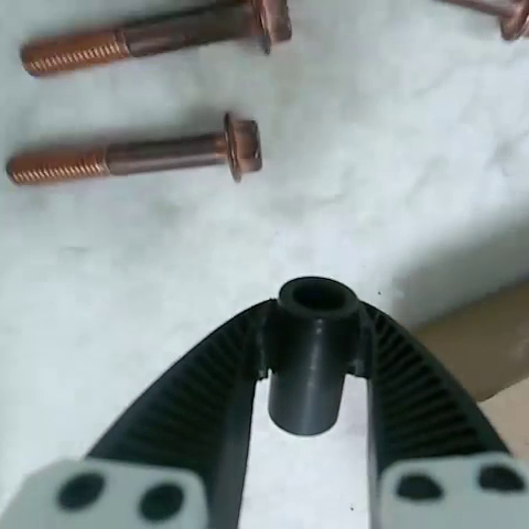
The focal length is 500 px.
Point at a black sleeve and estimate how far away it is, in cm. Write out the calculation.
Location: (312, 376)
Edge pixels: (310, 276), (326, 430)
Size in pixels = √((326 − 310)² + (430 − 276)²) = 155 px
Actual size ≈ 4.1 cm
Distance = focal length × actual size ÷ size in pixels = 500 × 4.1 ÷ 155 = 13.2 cm
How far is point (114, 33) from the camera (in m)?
0.137
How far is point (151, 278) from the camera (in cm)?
16.6
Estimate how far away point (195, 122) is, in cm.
15.4
